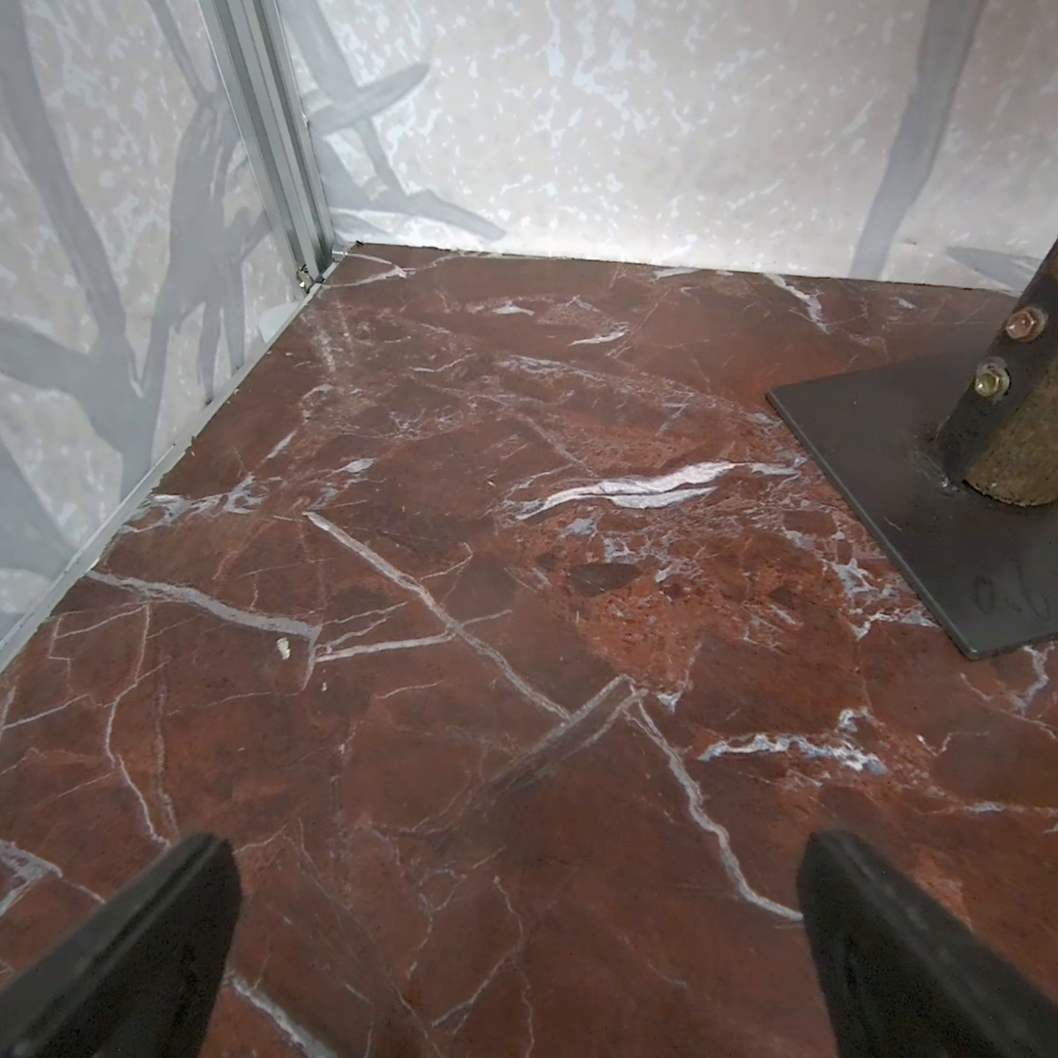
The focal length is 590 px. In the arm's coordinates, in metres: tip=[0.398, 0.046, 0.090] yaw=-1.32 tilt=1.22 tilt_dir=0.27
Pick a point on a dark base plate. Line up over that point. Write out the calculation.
Dark base plate: pixel (1017, 575)
Spot straight below the gripper: (528, 960)
Error right in the image ≈ 0.182 m
Error up in the image ≈ 0.108 m
Image right, in the arm's axes = (cos(yaw), sin(yaw)) = (cos(-1.32), sin(-1.32)) = (0.248, -0.969)
Image up, in the arm's axes = (-sin(yaw), cos(yaw)) = (0.969, 0.248)
Move = error right × image right + error up × image up = 0.182 × (0.248, -0.969) + 0.108 × (0.969, 0.248) = (0.150, -0.150) m
New position = tip + move = (0.398, 0.046) + (0.150, -0.150) = (0.548, -0.104) m
Length of the move = √(0.150² + (-0.150)²) = 0.212 m
Lined up to begin with (within 0.02 m)? 0.212 ≥ 0.02, so no
